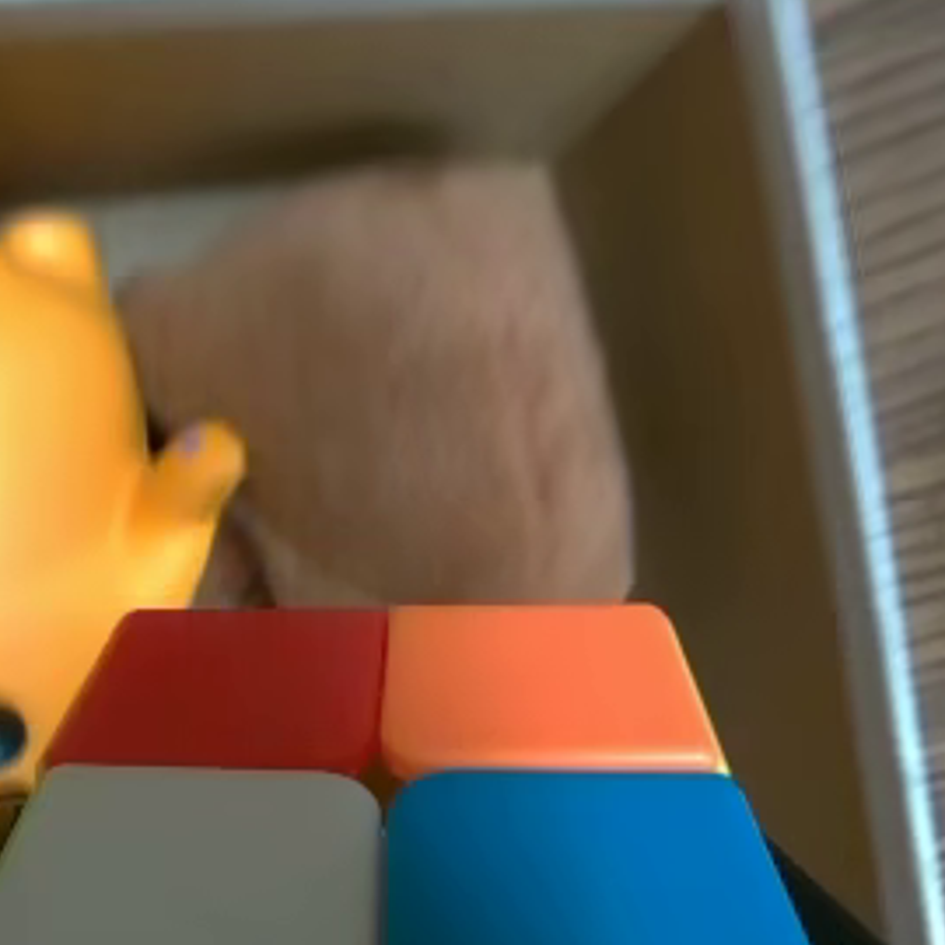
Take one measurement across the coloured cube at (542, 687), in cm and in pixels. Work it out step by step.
Real size ≈ 2.5 cm
Opposite edges: (385, 692), (689, 684)
Size in pixels = √((689 − 385)² + (692 − 684)²) = 304 px
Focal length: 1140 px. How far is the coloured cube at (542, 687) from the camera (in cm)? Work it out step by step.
Depth = focal length × real size / size in pixels = 1140 × 2.5 / 304 = 9.4 cm
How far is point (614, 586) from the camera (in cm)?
18.3
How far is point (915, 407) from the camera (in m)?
0.285
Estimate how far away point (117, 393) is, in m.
0.192
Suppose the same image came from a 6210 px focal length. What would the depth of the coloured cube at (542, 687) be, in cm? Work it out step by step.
Depth = focal length × real size / size in pixels = 6210 × 2.5 / 304 = 51.1 cm
